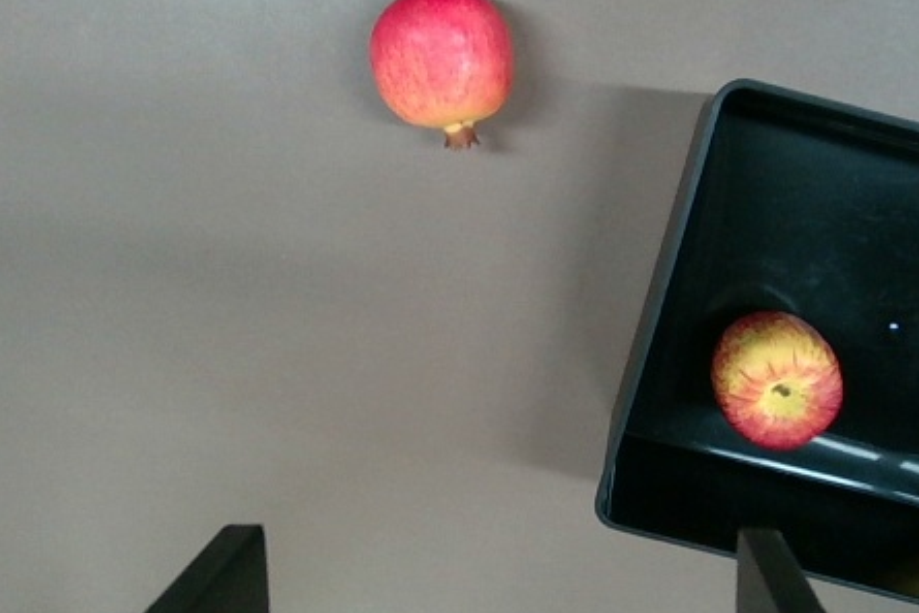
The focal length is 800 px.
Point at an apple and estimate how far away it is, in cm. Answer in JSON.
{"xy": [775, 380], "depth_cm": 43.6}
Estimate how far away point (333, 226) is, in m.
0.502
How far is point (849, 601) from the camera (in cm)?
54.4
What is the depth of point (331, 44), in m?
0.474
